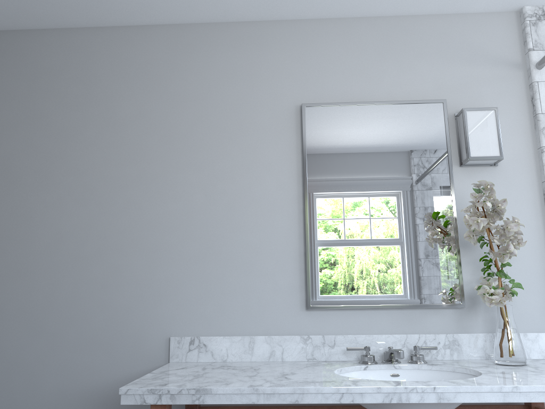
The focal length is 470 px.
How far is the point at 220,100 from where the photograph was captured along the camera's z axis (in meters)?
2.35

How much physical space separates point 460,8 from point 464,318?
1.50m

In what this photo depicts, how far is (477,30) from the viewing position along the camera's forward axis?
7.75ft

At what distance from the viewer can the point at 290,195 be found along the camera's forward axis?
2236 millimetres

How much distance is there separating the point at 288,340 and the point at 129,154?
3.83 ft

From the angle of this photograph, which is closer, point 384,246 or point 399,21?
point 384,246

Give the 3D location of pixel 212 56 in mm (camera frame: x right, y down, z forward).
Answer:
(-307, -753, 2397)

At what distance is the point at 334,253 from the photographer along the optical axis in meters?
2.15

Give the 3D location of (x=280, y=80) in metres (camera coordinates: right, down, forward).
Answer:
(0.04, -0.62, 2.35)

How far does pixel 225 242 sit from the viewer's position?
2205 millimetres

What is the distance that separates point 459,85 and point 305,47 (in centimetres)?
78

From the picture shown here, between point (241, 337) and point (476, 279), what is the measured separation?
1.09 metres

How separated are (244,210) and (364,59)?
0.96 m

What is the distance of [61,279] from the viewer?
2203 mm

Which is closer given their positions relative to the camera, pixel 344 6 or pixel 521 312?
pixel 521 312

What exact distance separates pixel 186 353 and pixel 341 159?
1.13m

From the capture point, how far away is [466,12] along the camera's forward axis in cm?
238

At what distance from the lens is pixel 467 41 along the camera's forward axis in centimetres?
235

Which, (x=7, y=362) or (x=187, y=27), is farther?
(x=187, y=27)

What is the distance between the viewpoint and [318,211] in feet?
7.18

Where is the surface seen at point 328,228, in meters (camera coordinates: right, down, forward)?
(0.26, 0.11, 2.17)

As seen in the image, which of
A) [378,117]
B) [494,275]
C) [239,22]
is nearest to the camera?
[494,275]

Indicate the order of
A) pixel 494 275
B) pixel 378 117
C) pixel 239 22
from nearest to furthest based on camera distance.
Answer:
pixel 494 275 → pixel 378 117 → pixel 239 22
